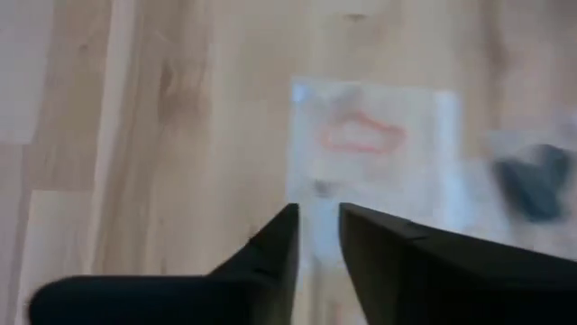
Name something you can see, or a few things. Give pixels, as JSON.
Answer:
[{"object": "clear bag", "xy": [370, 158]}]

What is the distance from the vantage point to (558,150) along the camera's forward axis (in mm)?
280

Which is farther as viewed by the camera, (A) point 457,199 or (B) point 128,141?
(A) point 457,199

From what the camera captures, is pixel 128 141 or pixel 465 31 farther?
pixel 465 31

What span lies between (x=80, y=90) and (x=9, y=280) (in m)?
0.152

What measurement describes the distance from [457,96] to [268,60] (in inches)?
7.21

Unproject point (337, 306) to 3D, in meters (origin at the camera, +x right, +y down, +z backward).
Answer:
(0.040, 0.119, -0.245)

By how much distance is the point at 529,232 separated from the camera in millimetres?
272

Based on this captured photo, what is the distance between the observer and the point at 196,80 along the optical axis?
9.74 inches

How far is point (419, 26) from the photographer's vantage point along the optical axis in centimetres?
28.0

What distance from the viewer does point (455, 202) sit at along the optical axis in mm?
267

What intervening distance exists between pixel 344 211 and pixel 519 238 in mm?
265

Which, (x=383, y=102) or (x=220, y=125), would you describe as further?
(x=383, y=102)

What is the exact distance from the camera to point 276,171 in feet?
0.817

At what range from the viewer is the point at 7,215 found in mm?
219

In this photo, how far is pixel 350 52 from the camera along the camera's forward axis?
26.8 centimetres

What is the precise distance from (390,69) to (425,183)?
0.111 meters

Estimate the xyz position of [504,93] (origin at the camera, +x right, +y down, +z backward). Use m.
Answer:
(0.211, -0.070, -0.286)
